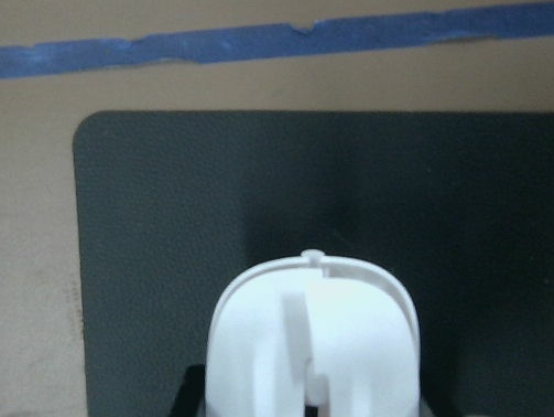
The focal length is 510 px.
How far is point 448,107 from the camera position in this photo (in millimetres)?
155

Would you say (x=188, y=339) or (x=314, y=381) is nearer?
(x=314, y=381)

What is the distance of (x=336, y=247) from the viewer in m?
0.164

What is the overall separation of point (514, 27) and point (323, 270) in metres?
0.092

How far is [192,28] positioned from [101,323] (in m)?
0.101

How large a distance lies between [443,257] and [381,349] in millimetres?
44

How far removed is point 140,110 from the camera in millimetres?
159

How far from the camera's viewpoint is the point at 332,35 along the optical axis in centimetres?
15.3

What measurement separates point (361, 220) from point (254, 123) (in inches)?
1.79

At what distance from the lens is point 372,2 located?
0.497ft

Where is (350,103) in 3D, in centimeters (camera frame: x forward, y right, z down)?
(15.7, 2.3, -3.2)

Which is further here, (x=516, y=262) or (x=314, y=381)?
(x=516, y=262)

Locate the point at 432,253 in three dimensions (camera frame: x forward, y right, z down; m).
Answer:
(0.163, 0.049, 0.014)

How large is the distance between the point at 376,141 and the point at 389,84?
0.058 ft

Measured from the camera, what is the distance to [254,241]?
0.540ft

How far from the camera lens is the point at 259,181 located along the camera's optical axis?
0.529ft

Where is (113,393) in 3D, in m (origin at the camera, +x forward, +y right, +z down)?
(0.175, -0.056, 0.063)

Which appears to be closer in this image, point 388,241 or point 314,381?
point 314,381

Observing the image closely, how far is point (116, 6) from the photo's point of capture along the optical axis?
0.154m

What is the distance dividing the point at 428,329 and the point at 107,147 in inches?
4.69

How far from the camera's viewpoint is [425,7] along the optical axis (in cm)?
15.1
